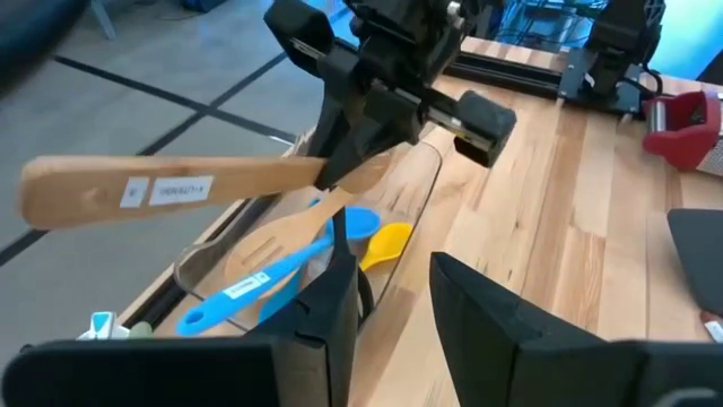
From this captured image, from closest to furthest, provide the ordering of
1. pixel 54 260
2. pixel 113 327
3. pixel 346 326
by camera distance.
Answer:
pixel 346 326 → pixel 113 327 → pixel 54 260

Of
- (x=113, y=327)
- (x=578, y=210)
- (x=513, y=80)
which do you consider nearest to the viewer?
(x=113, y=327)

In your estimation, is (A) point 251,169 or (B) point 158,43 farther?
(B) point 158,43

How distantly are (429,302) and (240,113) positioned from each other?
2026 millimetres

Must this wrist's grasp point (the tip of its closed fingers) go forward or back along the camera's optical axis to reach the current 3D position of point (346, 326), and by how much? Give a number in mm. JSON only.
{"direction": "back", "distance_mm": 32}

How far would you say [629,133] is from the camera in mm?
582

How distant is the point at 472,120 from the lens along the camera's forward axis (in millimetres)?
211

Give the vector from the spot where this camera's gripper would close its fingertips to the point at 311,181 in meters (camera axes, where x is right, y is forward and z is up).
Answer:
(-0.044, 0.124, 0.035)

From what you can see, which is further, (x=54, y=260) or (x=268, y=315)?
(x=54, y=260)

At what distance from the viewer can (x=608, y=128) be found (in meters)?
0.592

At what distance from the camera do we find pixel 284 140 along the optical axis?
6.421 ft

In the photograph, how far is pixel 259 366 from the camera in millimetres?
35

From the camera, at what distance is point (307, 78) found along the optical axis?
94.59 inches

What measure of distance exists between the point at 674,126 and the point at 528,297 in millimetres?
390

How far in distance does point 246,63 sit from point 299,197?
2.388m

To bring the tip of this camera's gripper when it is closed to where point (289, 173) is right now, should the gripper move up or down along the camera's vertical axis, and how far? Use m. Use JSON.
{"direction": "up", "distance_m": 0.038}

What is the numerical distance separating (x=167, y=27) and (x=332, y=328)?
367.1cm

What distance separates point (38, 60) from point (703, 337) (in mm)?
3686

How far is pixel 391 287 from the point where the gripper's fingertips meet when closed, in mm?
304

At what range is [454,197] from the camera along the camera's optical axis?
496mm

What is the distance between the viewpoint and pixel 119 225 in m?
1.583

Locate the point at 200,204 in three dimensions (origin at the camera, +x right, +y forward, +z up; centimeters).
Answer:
(-7.0, 15.6, 0.1)

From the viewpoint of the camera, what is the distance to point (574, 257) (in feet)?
1.403

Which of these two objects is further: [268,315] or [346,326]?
[268,315]

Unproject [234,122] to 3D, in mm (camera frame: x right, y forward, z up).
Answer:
(-738, 2078, 481)

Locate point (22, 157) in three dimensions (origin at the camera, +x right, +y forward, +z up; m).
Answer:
(-1.795, 1.900, 0.260)

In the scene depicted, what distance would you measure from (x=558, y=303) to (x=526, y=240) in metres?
0.085
